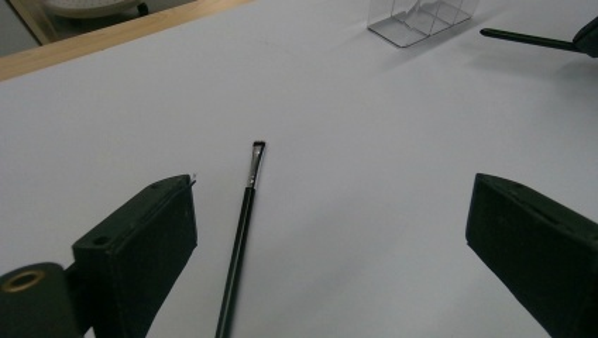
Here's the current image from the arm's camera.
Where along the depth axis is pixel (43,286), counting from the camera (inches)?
2.2in
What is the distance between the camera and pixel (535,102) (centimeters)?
27.5cm
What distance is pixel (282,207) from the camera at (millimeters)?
211mm
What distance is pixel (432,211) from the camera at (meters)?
0.208m
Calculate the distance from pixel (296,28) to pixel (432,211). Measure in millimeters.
261mm
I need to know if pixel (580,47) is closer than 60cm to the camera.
yes
